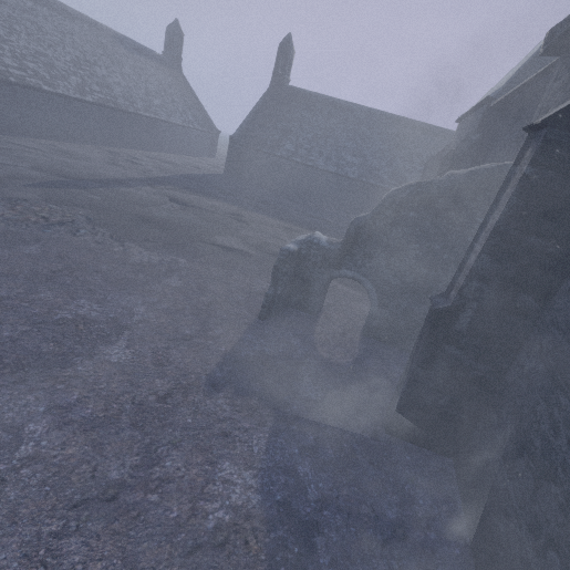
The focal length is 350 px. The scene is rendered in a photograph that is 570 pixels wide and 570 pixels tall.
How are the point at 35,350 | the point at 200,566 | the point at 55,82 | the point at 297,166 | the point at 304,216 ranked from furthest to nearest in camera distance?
the point at 297,166, the point at 55,82, the point at 304,216, the point at 35,350, the point at 200,566

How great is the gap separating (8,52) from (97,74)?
7.60 metres

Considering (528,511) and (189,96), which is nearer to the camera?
(528,511)

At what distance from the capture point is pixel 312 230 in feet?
64.8

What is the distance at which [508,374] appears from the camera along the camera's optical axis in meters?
4.68

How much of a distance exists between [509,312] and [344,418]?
9.74 feet

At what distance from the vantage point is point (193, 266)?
10379 mm

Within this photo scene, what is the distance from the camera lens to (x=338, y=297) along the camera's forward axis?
1102 cm

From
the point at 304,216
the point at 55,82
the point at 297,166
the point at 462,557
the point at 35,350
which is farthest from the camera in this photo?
the point at 297,166

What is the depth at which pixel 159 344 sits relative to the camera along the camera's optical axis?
6.44 metres

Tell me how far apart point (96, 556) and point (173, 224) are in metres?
12.0

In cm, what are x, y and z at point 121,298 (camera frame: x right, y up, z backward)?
(-344, -30, -766)

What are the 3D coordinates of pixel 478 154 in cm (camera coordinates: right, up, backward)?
(822, 549, -1492)

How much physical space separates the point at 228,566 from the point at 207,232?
39.0ft

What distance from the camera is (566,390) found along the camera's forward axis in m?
3.45

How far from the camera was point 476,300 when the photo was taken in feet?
15.3

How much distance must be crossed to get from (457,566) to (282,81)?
3887 centimetres

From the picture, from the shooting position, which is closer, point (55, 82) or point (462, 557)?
point (462, 557)

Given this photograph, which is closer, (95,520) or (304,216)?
(95,520)

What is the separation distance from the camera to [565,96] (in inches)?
248

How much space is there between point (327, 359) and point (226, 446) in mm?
3247

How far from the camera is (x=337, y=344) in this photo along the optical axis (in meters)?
8.08

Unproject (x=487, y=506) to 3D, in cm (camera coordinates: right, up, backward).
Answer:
(246, -268, -403)
